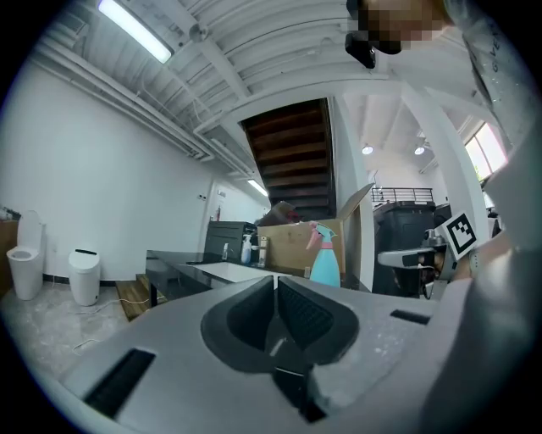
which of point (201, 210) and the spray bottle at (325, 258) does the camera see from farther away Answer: That would be point (201, 210).
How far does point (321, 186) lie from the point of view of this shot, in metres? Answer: Roughly 2.304 metres from the viewpoint.
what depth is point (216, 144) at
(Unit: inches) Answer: That's 81.3 inches.
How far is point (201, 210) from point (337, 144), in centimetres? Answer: That's roughly 279.9 centimetres.
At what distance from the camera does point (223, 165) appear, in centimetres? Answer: That's 306.4 centimetres.
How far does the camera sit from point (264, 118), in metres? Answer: Around 1.702 metres.
